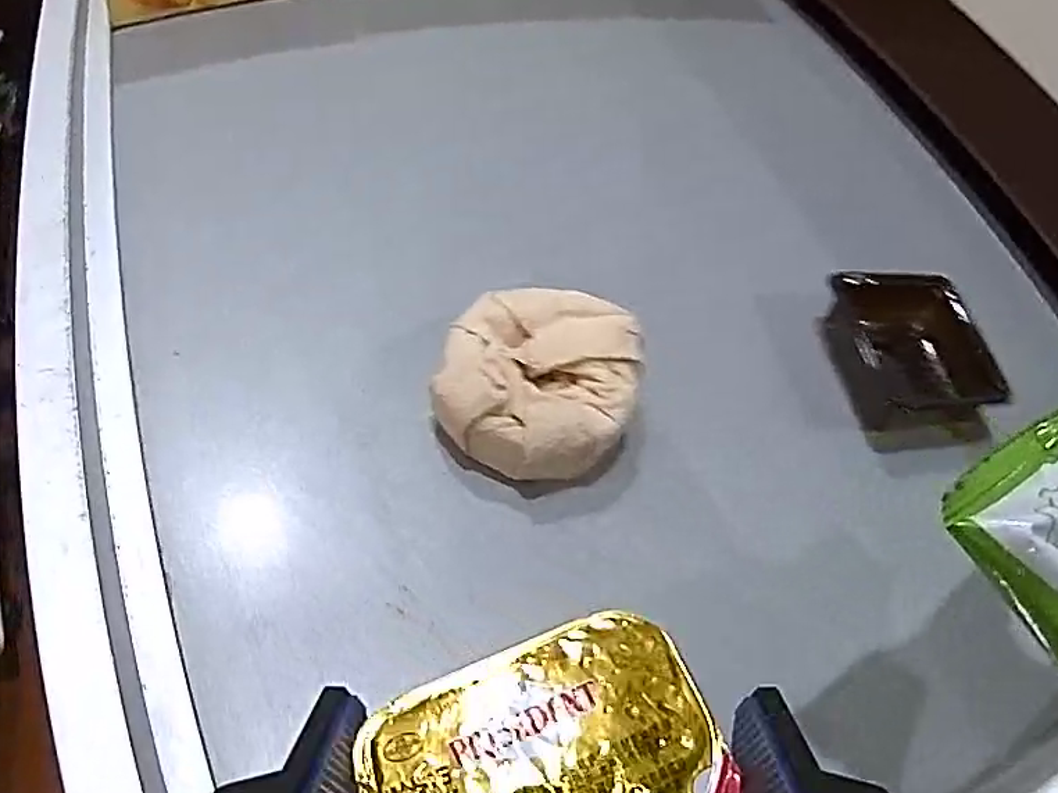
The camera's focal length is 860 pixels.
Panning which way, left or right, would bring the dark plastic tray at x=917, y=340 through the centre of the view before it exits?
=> right
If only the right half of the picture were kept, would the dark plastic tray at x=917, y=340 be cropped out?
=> no
